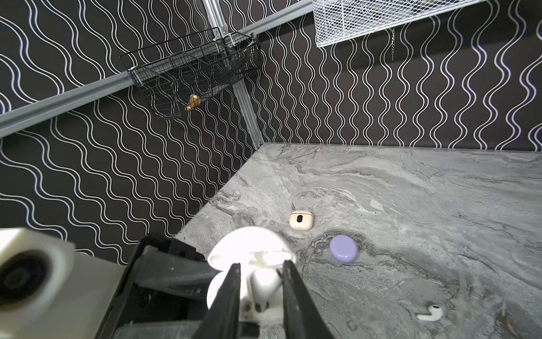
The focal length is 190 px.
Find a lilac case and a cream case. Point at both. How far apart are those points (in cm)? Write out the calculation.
Lilac case: at (343, 249), depth ≈ 35.1 cm
Cream case: at (301, 220), depth ≈ 42.6 cm
Gap in the image plane ≈ 6.9 cm
Depth gap = 42.6 - 35.1 = 7.5 cm
Distance = √(gap in the image plane² + depth gap²) = √(6.9² + 7.5²) = 10.2 cm
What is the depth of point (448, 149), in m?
0.504
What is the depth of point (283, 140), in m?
0.827
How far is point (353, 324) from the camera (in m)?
0.280
